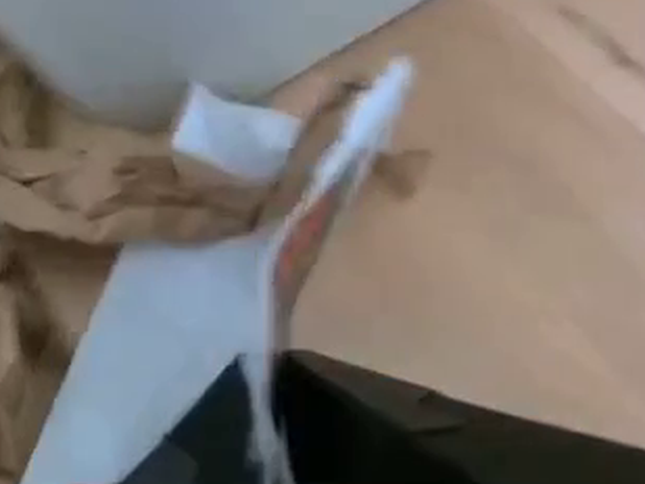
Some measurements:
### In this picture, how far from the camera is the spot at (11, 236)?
~133 mm

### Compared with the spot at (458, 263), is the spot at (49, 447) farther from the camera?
no

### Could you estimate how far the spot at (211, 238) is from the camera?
~137 mm

